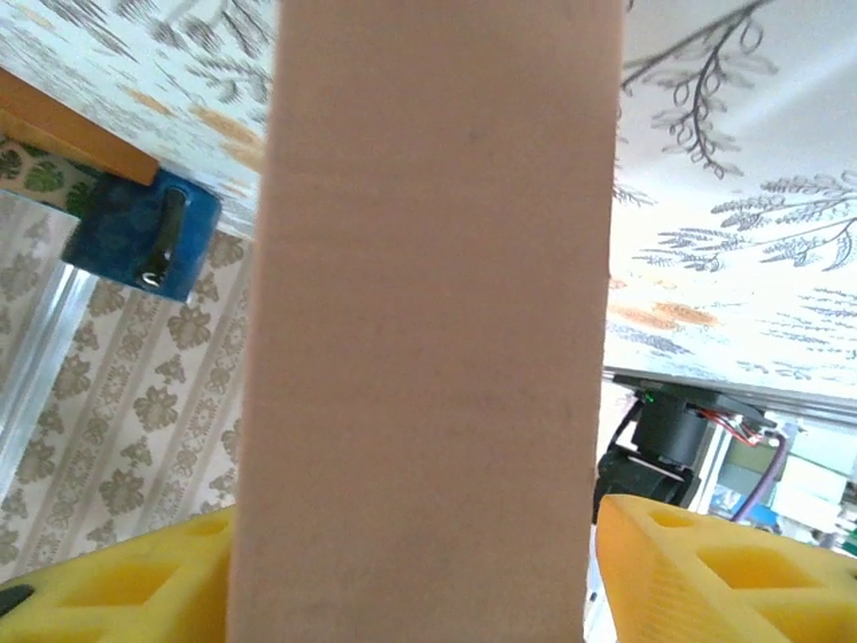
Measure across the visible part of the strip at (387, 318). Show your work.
Actual span ≈ 3.8 cm
Edges: (252, 308), (603, 334)
Apparent span = √((603 - 252)² + (334 - 308)²) = 352 px
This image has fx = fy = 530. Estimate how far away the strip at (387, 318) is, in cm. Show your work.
Depth = focal length × actual span / apparent span = 530 × 3.8 / 352 = 5.7 cm
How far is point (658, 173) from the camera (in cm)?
11.1
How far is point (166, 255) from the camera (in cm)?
34.6
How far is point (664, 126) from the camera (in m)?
0.094
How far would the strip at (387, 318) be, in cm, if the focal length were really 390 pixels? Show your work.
Depth = focal length × actual span / apparent span = 390 × 3.8 / 352 = 4.2 cm
